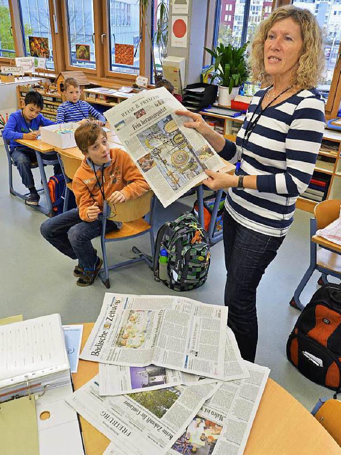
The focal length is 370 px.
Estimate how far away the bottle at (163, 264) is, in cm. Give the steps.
Edges: (163, 247), (163, 281)
Physical size ≈ 23.5 cm
Size in the image = 281 - 247 = 34 px
Distance = focal length · physical size / size in the image = 370 · 23.5 / 34 = 255.7 cm
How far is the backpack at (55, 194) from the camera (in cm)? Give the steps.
Edges: (55, 175), (61, 213)
Physical size ≈ 35.7 cm
Size in the image = √((61 - 55)² + (213 - 175)²) = 38 px
Distance = focal length · physical size / size in the image = 370 · 35.7 / 38 = 347.6 cm
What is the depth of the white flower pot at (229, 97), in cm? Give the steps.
Edges: (218, 93), (238, 93)
Physical size ≈ 23.0 cm
Size in the image = 238 - 218 = 20 px
Distance = focal length · physical size / size in the image = 370 · 23.0 / 20 = 425.5 cm
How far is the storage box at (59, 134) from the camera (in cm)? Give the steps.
Edges: (40, 128), (79, 125)
Physical size ≈ 34.3 cm
Size in the image = √((79 - 40)² + (128 - 125)²) = 39 px
Distance = focal length · physical size / size in the image = 370 · 34.3 / 39 = 325.4 cm
